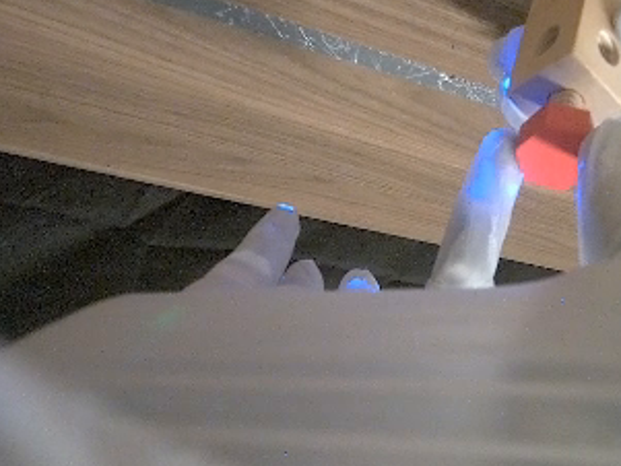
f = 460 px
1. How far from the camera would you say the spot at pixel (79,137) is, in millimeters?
About 477 mm from the camera.
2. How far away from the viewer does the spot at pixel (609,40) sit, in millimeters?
150 mm.
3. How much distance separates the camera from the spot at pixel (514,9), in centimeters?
I'd say 27.3 cm.
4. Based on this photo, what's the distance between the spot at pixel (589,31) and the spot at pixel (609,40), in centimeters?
I get 1.0 cm.
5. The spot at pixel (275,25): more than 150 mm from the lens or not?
Yes
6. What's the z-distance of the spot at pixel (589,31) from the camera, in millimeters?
Looks like 148 mm.
